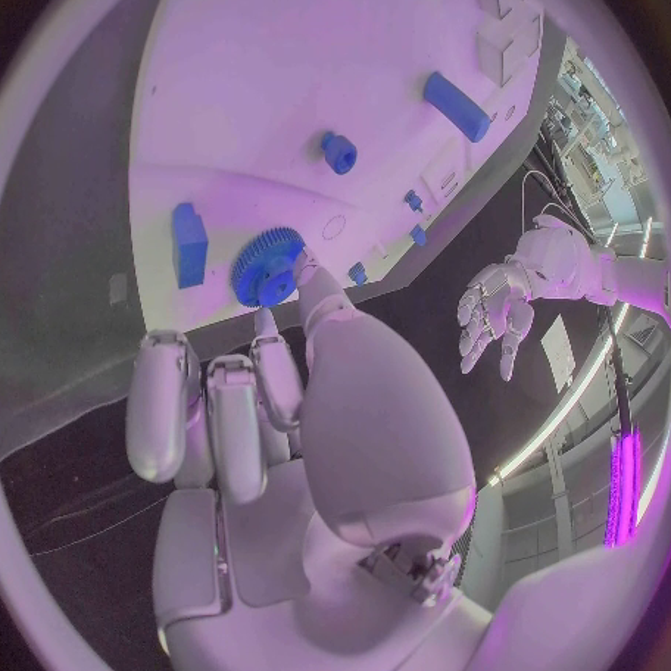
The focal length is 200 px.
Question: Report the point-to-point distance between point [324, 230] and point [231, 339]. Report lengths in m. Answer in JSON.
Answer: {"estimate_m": 0.138}

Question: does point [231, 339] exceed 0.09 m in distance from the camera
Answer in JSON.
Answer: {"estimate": true}

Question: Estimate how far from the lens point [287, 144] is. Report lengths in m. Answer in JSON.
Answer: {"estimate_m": 0.079}

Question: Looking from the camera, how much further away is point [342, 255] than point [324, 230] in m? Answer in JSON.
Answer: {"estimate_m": 0.060}

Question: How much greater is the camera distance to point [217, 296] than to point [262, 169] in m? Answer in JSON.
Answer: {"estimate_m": 0.054}

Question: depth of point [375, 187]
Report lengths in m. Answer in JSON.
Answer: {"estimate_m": 0.156}

